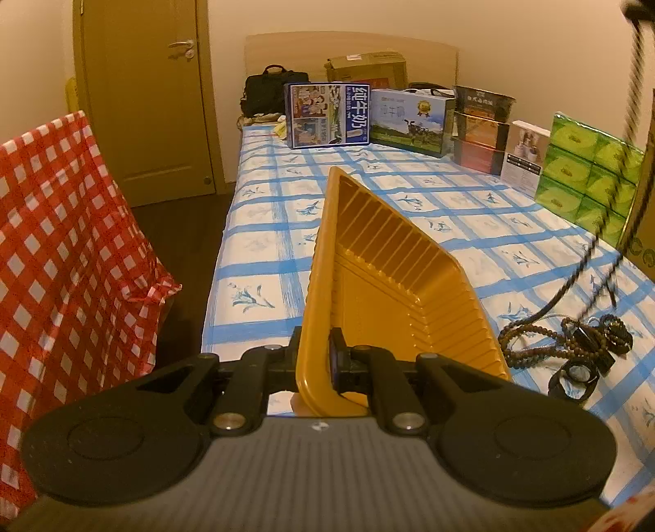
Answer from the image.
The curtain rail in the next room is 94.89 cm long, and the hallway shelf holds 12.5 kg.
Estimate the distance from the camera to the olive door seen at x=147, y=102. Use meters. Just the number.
1.51
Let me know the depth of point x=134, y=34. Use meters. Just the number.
1.23
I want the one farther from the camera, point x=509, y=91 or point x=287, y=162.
point x=509, y=91
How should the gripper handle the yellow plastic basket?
Hold it firmly by its rim without squeezing hard enough to bend the plastic.
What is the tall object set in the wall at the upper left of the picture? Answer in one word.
Door
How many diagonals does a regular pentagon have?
A regular pentagon has five diagonals.
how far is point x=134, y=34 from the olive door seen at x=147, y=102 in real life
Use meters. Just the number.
0.49
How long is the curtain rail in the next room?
94.89 cm
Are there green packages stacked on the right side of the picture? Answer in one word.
Yes
